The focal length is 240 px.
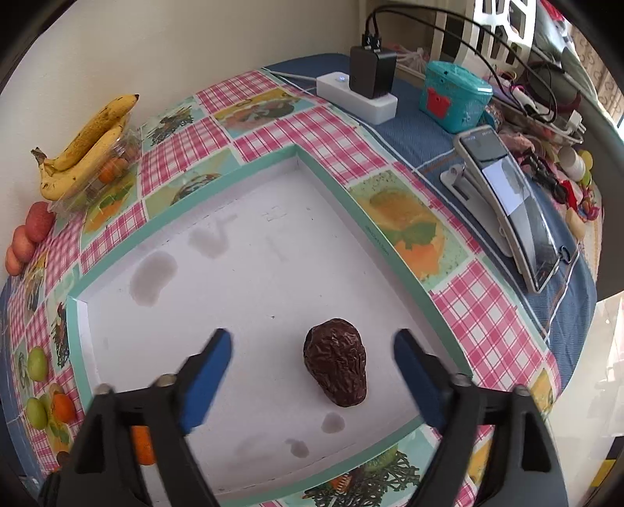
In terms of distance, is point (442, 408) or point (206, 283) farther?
point (206, 283)

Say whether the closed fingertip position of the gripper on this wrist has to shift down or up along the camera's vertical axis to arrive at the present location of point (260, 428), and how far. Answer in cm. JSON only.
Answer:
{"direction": "down", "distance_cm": 7.4}

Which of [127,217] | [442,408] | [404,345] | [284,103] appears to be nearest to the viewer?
[442,408]

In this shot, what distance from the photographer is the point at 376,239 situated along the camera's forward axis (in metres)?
0.160

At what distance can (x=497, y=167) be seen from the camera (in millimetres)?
154

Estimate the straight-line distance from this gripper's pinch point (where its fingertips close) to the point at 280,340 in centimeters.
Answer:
3.9

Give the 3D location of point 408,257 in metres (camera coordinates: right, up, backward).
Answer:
(0.077, 0.008, -0.179)

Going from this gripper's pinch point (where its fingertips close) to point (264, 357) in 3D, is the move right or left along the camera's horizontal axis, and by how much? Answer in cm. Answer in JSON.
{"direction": "left", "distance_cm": 3.3}

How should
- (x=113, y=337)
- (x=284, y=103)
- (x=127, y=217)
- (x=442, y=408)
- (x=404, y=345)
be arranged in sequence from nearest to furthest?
1. (x=442, y=408)
2. (x=404, y=345)
3. (x=113, y=337)
4. (x=127, y=217)
5. (x=284, y=103)

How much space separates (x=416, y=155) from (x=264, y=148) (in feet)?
0.539

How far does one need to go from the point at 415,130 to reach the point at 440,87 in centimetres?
7.6

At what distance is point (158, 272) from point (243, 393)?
0.130 metres

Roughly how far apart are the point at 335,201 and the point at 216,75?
39.8 cm

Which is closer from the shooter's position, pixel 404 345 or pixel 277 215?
pixel 404 345

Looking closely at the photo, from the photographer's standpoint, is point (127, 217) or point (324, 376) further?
point (127, 217)

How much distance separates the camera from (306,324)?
16.2 centimetres

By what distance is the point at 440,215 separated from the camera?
19.2 centimetres

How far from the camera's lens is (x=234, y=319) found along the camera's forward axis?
0.166 m

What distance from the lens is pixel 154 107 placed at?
30.2cm

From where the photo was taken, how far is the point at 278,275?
0.582 feet

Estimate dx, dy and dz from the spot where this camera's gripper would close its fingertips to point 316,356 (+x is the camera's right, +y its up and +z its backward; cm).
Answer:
(0.2, -1.2, 0.4)

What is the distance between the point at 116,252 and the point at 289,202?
17.3cm

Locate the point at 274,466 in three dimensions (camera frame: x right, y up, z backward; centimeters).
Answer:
(-2.6, -13.9, -12.3)

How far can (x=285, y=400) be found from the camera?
0.468ft

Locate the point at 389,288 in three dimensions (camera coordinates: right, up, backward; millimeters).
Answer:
(57, -15, -168)

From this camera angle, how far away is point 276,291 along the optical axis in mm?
173

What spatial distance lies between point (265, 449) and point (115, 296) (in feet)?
0.647
